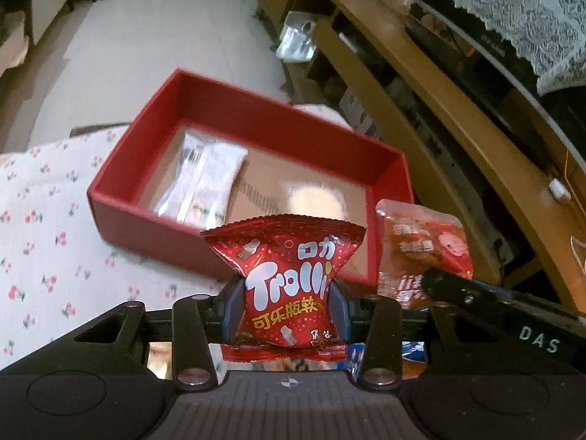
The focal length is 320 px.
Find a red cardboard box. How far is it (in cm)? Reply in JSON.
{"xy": [290, 144], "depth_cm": 37.0}
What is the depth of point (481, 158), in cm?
35.6
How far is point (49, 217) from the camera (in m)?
0.23
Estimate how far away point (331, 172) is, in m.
0.40
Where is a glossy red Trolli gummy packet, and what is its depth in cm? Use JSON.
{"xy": [288, 258], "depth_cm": 14.1}
